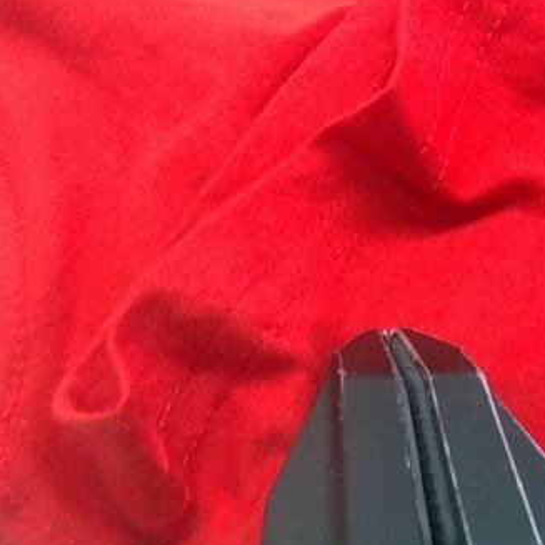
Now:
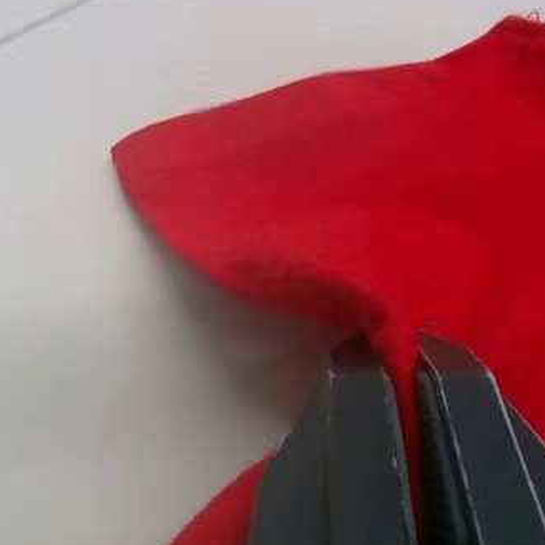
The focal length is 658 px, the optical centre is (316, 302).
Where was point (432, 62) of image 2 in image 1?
out of view
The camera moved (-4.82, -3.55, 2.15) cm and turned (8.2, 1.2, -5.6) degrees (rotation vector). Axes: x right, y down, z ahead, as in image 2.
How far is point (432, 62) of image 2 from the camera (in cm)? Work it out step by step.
Same point in image 1: out of view, so can't triangulate
Depth ≈ 16.3 cm
